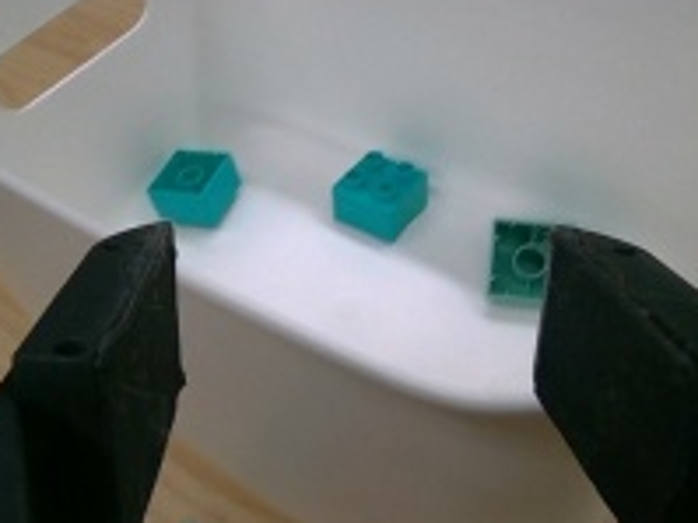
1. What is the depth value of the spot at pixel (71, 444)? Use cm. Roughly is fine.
Approx. 7 centimetres
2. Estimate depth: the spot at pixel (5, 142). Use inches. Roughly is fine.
Approx. 12 inches
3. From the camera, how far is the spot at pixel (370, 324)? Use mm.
Approx. 312 millimetres
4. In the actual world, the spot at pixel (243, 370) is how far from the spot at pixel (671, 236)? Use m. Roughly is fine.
Approx. 0.20 metres
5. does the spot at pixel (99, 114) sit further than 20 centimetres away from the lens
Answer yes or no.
Yes
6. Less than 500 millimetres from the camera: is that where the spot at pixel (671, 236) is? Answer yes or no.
Yes
